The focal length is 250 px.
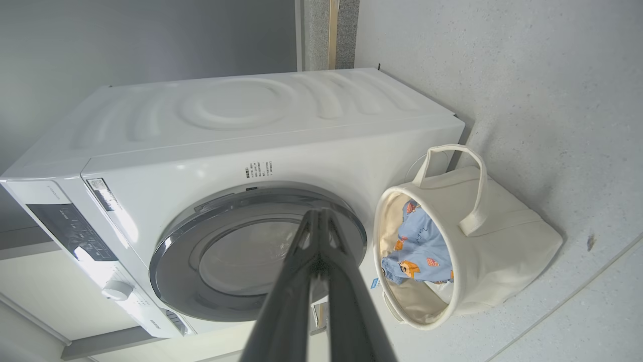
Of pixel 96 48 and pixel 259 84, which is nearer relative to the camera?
pixel 259 84

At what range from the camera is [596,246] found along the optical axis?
0.364 meters

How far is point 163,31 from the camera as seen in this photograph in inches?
39.39

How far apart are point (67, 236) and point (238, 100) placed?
43.2 cm

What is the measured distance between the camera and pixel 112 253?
49.4 centimetres

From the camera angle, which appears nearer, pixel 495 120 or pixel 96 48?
pixel 495 120

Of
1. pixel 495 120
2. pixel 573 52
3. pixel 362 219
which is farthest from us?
pixel 362 219

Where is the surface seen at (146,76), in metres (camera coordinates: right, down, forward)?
(-0.763, -0.541, 1.053)

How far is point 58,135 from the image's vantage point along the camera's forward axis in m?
0.450

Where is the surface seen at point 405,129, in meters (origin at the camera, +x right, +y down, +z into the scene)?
(0.174, -0.145, 0.507)

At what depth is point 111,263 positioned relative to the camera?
0.506 metres

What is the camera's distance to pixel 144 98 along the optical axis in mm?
569

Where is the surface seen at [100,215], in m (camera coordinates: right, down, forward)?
(-0.401, 0.028, 0.436)

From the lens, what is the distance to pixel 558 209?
0.414 meters

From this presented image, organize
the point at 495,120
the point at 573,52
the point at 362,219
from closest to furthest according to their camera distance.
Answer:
the point at 573,52, the point at 495,120, the point at 362,219

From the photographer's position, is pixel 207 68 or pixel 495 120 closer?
pixel 495 120

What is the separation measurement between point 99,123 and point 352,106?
21.11 inches

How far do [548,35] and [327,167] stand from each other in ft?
1.440

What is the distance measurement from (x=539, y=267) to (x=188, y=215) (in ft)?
2.098

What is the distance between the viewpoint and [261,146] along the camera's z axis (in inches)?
17.57

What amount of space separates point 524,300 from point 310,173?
0.511 meters

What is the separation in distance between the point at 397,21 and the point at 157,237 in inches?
35.48

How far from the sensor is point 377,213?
612 mm
